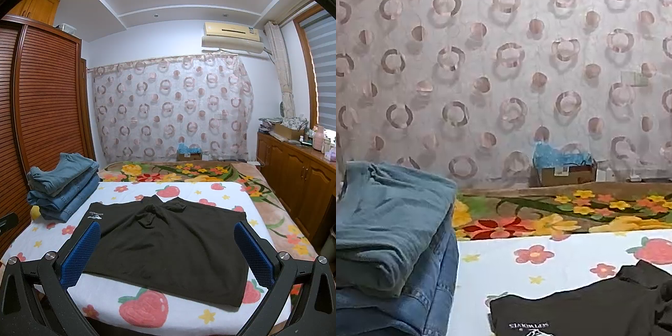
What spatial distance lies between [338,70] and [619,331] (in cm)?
223.0

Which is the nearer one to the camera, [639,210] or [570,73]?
[639,210]

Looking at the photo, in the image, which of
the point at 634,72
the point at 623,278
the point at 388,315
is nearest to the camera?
the point at 388,315

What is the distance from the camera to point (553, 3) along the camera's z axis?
6.693ft

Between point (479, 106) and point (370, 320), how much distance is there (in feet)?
6.382

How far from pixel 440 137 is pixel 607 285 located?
1.887m

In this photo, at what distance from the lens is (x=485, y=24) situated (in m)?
2.075

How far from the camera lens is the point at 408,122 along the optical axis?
7.249ft

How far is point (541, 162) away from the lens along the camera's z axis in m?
2.147

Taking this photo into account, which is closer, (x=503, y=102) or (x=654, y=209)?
(x=654, y=209)

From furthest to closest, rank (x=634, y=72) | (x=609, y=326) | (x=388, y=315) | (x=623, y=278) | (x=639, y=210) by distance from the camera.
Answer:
(x=634, y=72)
(x=639, y=210)
(x=623, y=278)
(x=609, y=326)
(x=388, y=315)

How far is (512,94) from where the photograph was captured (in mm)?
2167

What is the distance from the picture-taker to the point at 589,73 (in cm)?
212.8

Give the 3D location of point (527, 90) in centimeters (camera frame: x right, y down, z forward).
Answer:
(12.6, -43.5, 216.3)

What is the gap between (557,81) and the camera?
2.146 meters

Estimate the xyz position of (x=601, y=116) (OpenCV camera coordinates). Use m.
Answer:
(0.547, -0.309, 2.179)

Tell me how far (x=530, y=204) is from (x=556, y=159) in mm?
777

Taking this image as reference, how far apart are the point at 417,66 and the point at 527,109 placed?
669mm

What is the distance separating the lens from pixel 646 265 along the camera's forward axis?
1.497 ft

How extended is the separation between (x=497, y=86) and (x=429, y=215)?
1.830m

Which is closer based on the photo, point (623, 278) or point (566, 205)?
point (623, 278)

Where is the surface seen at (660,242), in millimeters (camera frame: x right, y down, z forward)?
(232, 104, 540)

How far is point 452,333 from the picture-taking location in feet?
1.246
